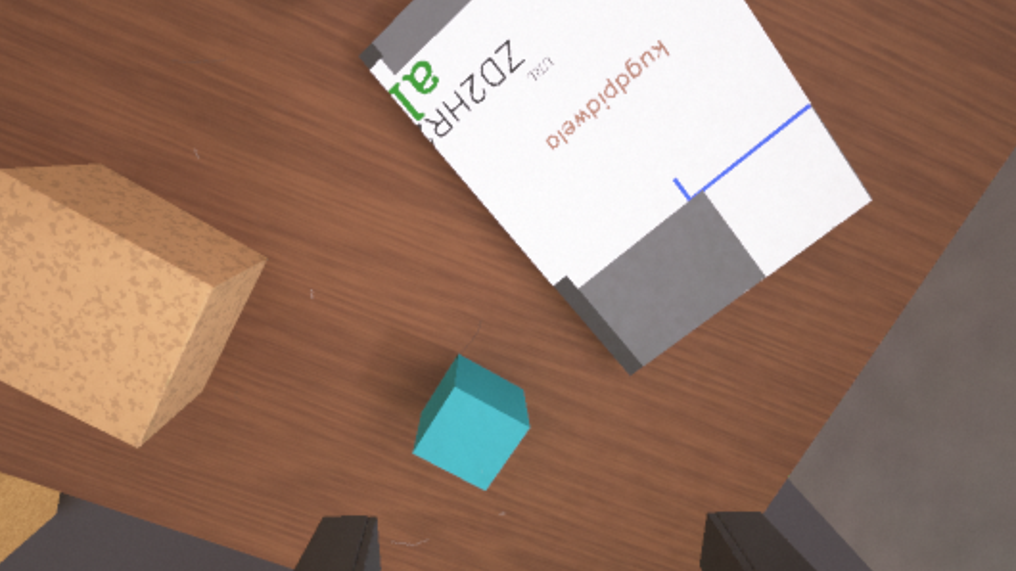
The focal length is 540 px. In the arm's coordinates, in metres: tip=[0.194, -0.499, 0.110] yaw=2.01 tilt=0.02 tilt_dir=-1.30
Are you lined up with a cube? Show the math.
Cube: pixel (472, 422)
Where the gripper would land: (505, 310)
Error right in the image: about -0.015 m
Error up in the image: about -0.036 m
Image right, in the arm's axes = (cos(yaw), sin(yaw)) = (cos(2.01), sin(2.01)) = (-0.425, 0.905)
Image up, in the arm's axes = (-sin(yaw), cos(yaw)) = (-0.905, -0.425)
Move = error right * image right + error up * image up = -0.015 * (-0.425, 0.905) + (-0.036) * (-0.905, -0.425) = (0.039, 0.002) m
Goal = tip + move = (0.194, -0.499) + (0.039, 0.002) = (0.233, -0.497) m
Length of the move = sqrt(0.039^2 + 0.002^2) = 0.039 m
Lined up (within 0.02 m)? 0.039 >= 0.02, so no
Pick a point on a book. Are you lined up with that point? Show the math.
Book: pixel (618, 104)
Where the gripper would land: (505, 310)
Error right in the image: about 0.041 m
Error up in the image: about 0.085 m
Image right, in the arm's axes = (cos(yaw), sin(yaw)) = (cos(2.01), sin(2.01)) = (-0.425, 0.905)
Image up, in the arm's axes = (-sin(yaw), cos(yaw)) = (-0.905, -0.425)
Move = error right * image right + error up * image up = 0.041 * (-0.425, 0.905) + 0.085 * (-0.905, -0.425) = (-0.094, 0.001) m
Goal = tip + move = (0.194, -0.499) + (-0.094, 0.001) = (0.100, -0.498) m
Length of the move = sqrt((-0.094)^2 + 0.001^2) = 0.094 m
Lined up (within 0.02 m)? 0.094 >= 0.02, so no
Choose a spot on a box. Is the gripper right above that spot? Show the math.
Box: pixel (98, 297)
Where the gripper would land: (505, 310)
Error right in the image: about -0.145 m
Error up in the image: about 0.022 m
Image right, in the arm's axes = (cos(yaw), sin(yaw)) = (cos(2.01), sin(2.01)) = (-0.425, 0.905)
Image up, in the arm's axes = (-sin(yaw), cos(yaw)) = (-0.905, -0.425)
Move = error right * image right + error up * image up = -0.145 * (-0.425, 0.905) + 0.022 * (-0.905, -0.425) = (0.042, -0.141) m
Goal = tip + move = (0.194, -0.499) + (0.042, -0.141) = (0.236, -0.640) m
Length of the move = sqrt(0.042^2 + (-0.141)^2) = 0.147 m
Lined up (within 0.02 m)? 0.147 >= 0.02, so no
